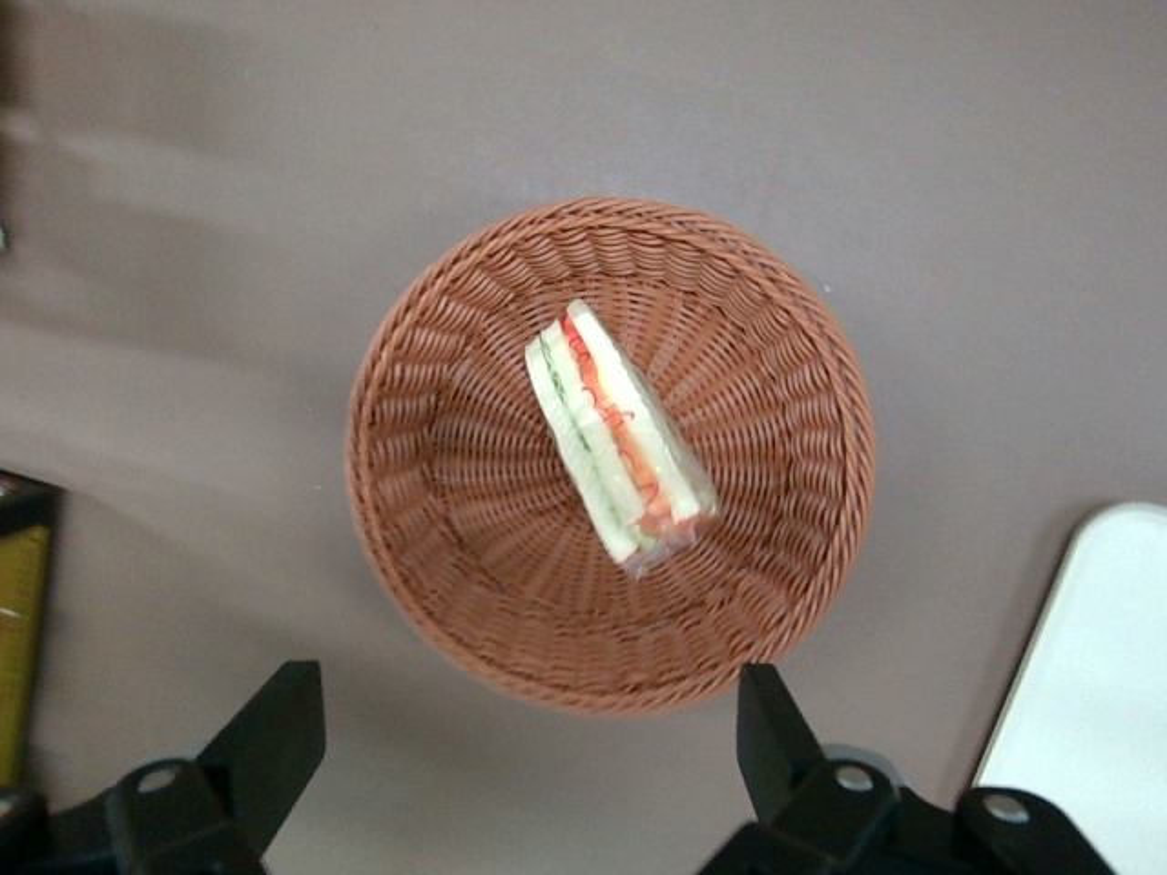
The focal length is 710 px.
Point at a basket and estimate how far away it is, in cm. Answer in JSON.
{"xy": [480, 538], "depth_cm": 45.0}
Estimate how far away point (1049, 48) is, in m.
0.39
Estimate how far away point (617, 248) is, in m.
0.39
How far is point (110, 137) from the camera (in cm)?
43.0
